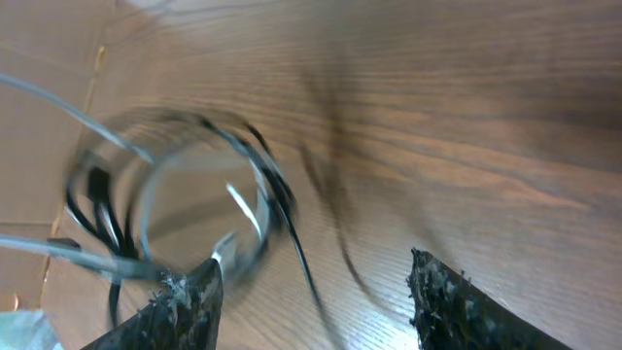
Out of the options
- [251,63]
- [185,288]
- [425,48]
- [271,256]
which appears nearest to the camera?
[185,288]

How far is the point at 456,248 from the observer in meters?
0.216

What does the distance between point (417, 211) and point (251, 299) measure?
0.197 m

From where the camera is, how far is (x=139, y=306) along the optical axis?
46.8 cm

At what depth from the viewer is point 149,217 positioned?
0.494 metres

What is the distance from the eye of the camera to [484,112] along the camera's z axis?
0.719 ft

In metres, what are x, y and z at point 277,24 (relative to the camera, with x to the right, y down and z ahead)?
(-0.037, -0.179, 0.377)

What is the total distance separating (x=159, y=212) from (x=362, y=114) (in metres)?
0.352

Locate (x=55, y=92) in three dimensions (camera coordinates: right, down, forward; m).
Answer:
(-0.605, -0.194, 0.749)

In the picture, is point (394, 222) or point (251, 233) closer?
point (394, 222)

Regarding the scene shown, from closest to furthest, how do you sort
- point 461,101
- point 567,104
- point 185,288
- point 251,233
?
1. point 185,288
2. point 567,104
3. point 461,101
4. point 251,233

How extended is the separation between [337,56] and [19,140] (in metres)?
0.800

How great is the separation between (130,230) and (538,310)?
1.819 ft

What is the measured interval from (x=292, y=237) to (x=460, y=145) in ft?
0.561

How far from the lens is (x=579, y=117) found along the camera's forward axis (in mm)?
186

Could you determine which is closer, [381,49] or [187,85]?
[381,49]

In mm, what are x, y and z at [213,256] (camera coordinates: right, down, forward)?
(-114, 99, 379)

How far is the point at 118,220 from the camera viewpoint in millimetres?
565

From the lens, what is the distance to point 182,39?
0.529 m

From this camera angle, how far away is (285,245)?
31.2cm

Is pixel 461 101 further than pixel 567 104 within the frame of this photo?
Yes

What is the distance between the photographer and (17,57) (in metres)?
0.694

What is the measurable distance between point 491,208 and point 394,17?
18.1 centimetres
